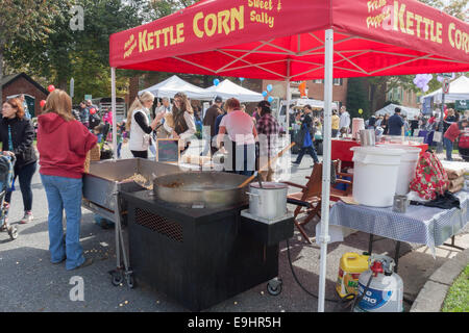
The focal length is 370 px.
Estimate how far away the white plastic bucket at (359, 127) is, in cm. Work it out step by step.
Edges: (357, 117), (357, 139)
True span ≈ 31.3 cm
Span in pixels = 139 - 117 = 22 px
Depth = focal length · true span / span in pixels = 370 · 31.3 / 22 = 526.4 cm
